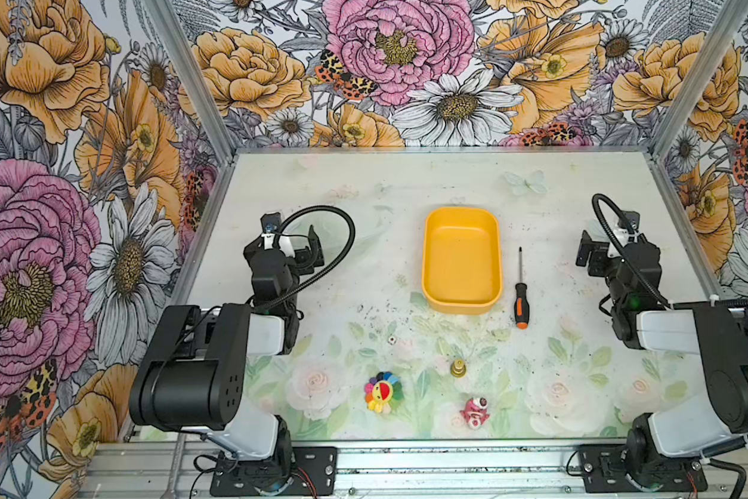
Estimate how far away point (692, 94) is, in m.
1.12
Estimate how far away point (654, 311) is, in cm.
68.4
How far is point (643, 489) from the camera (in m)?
0.73
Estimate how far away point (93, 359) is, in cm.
76.9
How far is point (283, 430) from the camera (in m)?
0.69
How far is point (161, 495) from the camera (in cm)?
73.1
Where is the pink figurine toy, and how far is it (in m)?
(475, 414), 0.774 m
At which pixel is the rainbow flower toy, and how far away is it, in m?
(383, 391), 0.823 m
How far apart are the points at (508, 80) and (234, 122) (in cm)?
72.3
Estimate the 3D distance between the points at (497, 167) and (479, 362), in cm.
53.4
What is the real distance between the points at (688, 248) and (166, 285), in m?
1.19
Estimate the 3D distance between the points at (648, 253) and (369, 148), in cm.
78.9
